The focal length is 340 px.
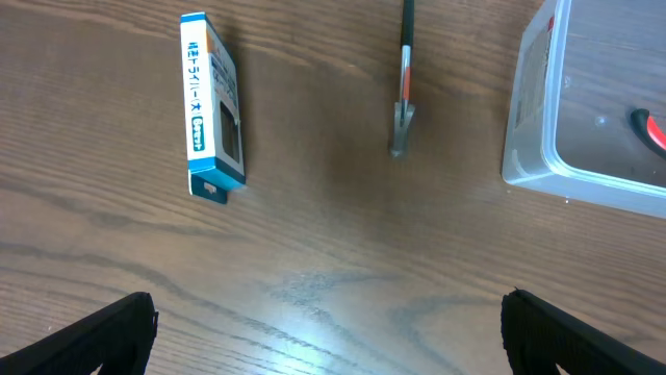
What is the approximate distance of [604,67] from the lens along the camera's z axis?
329 millimetres

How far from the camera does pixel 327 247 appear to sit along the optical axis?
0.310m

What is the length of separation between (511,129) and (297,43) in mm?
226

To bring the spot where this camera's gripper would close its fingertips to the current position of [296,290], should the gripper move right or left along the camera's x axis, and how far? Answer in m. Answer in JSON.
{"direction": "left", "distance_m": 0.035}

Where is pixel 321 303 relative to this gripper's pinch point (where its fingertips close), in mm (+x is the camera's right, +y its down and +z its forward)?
(-12, 69, 207)

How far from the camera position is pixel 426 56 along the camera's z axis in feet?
1.115

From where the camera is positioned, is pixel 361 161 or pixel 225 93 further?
pixel 361 161

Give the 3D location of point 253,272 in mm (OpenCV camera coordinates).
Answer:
(-75, 77, 309)

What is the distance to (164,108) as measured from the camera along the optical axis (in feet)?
1.113

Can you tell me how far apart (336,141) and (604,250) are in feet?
0.862

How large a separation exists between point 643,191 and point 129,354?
0.282 metres

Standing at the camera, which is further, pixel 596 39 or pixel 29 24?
pixel 29 24

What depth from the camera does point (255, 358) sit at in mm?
296

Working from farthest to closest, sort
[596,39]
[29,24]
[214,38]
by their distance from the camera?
[29,24] → [596,39] → [214,38]

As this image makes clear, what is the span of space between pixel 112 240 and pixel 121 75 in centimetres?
16.9

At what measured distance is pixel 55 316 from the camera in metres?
0.308

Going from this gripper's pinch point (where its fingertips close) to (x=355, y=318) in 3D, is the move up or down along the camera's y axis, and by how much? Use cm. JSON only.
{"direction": "down", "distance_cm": 8.1}

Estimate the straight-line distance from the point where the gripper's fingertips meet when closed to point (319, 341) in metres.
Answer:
0.225

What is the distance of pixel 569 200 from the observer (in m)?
0.310

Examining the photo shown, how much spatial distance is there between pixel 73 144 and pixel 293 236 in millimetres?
243

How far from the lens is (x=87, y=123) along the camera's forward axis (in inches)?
13.38

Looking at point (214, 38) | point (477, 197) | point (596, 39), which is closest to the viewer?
point (214, 38)

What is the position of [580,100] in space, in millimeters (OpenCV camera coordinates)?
(237, -85, 324)

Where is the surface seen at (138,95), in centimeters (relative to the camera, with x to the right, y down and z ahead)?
(-20.1, -9.5, 34.3)

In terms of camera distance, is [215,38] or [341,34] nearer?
[215,38]

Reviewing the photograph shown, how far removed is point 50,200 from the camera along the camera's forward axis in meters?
0.327

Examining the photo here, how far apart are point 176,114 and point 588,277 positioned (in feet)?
1.367
